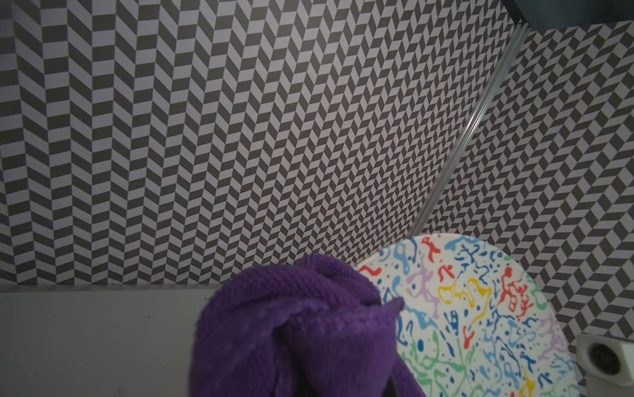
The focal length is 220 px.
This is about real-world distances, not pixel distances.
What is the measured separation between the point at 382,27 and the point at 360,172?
0.329 metres

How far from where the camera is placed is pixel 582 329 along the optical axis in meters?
0.501

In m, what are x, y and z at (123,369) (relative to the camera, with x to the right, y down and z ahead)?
(-0.356, 0.273, 0.389)

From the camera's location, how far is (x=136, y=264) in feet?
1.664

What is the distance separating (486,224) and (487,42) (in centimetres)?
50.2

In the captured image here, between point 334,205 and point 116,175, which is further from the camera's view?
point 334,205

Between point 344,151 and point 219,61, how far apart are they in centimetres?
33.9

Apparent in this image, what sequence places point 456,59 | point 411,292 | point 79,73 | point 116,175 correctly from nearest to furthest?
point 411,292, point 79,73, point 116,175, point 456,59

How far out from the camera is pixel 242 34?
405mm

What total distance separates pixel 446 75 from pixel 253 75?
537 mm

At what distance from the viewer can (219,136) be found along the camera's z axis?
0.466 meters

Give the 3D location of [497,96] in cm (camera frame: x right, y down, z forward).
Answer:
(54.3, -31.7, 69.9)

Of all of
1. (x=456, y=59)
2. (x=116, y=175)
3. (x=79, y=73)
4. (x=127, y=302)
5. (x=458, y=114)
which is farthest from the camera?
(x=458, y=114)

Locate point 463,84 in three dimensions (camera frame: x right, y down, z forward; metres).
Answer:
(0.421, -0.341, 0.678)

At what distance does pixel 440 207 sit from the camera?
0.818 meters

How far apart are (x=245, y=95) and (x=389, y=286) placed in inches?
17.68

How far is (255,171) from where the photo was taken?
1.744ft

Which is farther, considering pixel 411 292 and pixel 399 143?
pixel 399 143

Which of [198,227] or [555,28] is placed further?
[555,28]

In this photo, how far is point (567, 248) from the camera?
21.02 inches

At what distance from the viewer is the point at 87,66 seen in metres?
0.344

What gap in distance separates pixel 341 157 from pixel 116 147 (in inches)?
18.71

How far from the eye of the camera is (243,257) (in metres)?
0.627
